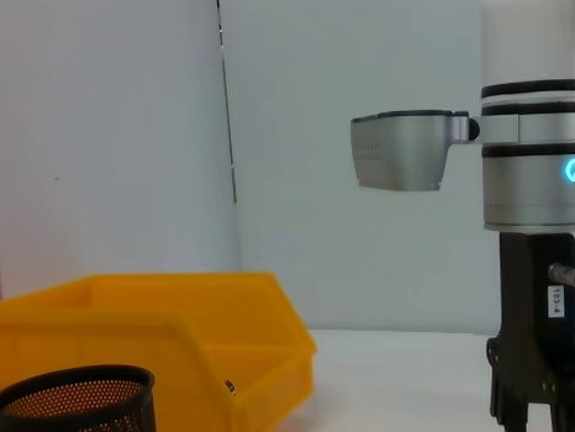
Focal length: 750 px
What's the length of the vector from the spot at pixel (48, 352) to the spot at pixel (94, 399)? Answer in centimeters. 11.4 centimeters
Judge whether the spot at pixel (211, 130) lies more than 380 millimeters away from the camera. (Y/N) Y
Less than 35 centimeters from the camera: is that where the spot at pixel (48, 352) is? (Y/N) N
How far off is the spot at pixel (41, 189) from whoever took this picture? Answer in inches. 24.7 inches
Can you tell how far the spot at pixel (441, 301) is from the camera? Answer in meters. 0.869 meters
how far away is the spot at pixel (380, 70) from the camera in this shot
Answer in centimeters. 85.5 centimeters
